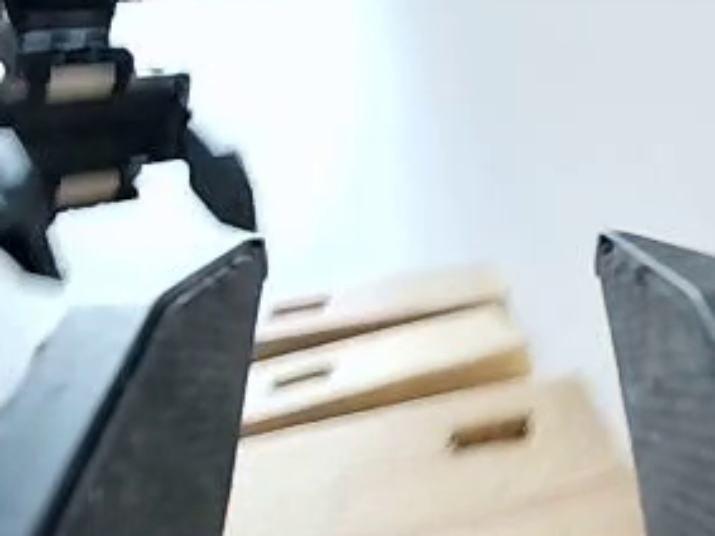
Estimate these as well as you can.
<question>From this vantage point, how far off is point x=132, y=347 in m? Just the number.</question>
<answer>0.073</answer>
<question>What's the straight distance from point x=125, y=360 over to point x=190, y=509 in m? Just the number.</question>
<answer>0.018</answer>
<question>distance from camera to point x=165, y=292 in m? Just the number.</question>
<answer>0.083</answer>
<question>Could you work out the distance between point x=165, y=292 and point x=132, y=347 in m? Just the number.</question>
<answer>0.011</answer>
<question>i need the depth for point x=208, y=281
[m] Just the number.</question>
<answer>0.089</answer>
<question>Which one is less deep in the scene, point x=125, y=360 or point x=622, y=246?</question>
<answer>point x=125, y=360</answer>
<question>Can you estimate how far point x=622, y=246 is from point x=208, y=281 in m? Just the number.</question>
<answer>0.050</answer>
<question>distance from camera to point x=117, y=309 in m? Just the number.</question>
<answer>0.079</answer>
